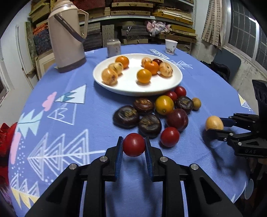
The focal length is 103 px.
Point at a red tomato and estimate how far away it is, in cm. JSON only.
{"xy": [134, 144], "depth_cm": 10.5}
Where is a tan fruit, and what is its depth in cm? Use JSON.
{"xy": [214, 123], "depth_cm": 14.1}
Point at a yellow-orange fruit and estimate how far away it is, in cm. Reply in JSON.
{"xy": [164, 105], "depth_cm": 18.1}
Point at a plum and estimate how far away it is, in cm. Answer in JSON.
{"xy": [177, 119], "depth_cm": 15.3}
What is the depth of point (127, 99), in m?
0.23
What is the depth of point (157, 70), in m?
0.28
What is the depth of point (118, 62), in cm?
26.3
